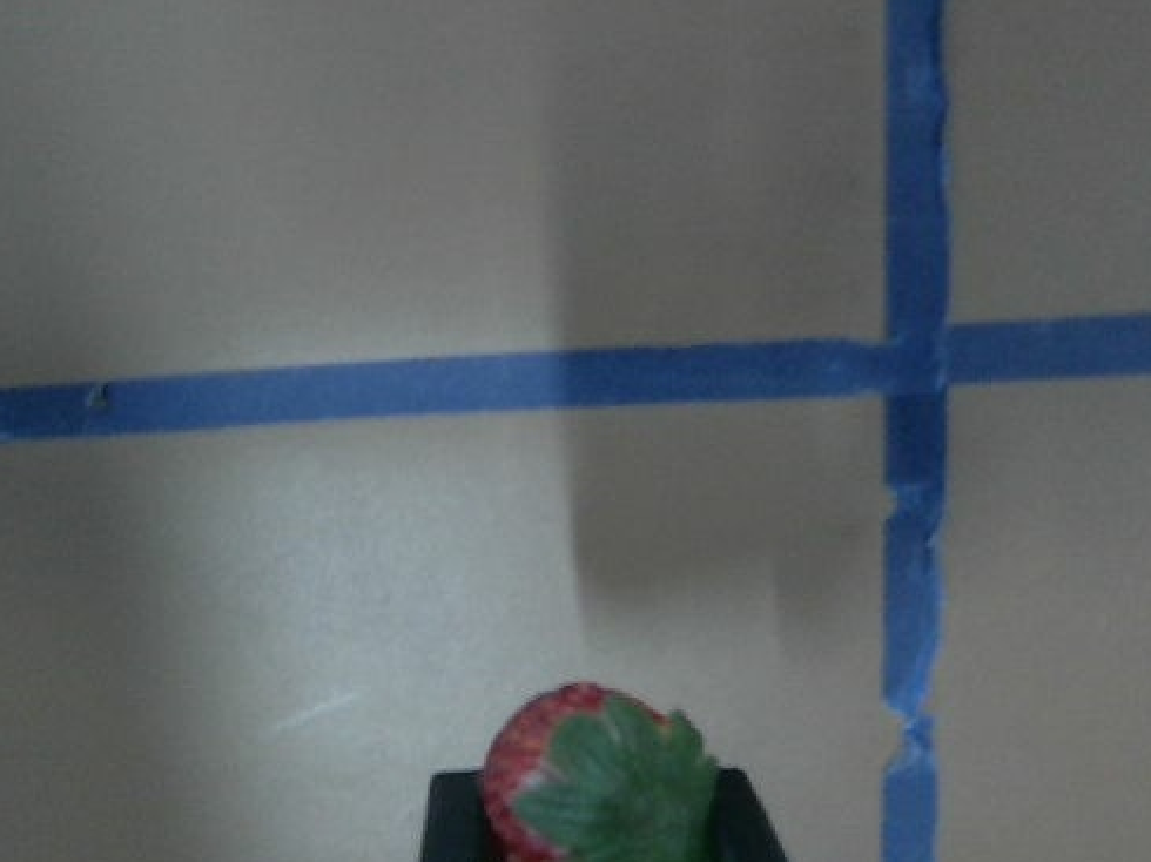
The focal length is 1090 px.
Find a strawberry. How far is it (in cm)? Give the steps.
Position in the image: (600, 785)
Edges: (484, 808), (707, 824)
Size in the image = √((707 − 484)² + (824 − 808)²) = 224 px
Actual size ≈ 2.9 cm
Depth = focal length × actual size ÷ size in the image = 1090 × 2.9 ÷ 224 = 14.1 cm
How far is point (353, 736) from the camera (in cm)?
20.2
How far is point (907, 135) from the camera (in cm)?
16.5
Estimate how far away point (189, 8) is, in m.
0.17
